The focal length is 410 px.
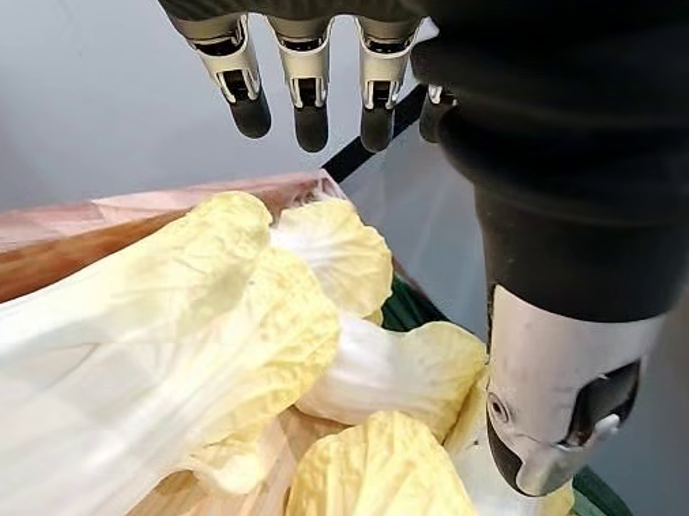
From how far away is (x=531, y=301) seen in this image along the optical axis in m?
0.07

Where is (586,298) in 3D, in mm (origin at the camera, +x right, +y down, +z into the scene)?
(38, 6, 64)

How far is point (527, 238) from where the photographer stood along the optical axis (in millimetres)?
64

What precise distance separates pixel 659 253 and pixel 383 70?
4.58 inches

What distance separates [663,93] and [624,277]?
0.03 meters

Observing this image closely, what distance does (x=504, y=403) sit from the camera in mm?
87

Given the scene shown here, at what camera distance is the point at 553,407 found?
79 mm

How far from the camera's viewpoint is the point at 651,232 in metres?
0.06

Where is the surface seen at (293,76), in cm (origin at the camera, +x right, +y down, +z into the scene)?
(-1.9, -7.0, 15.7)

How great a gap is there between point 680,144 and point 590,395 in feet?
0.15

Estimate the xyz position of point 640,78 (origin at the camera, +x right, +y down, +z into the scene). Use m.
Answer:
(0.033, -0.020, 0.045)

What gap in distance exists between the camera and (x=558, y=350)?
2.81 inches

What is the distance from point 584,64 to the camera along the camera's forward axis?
4.7 centimetres

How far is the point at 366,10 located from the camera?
82mm

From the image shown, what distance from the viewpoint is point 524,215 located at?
0.06 meters

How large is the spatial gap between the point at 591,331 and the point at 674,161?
0.03m
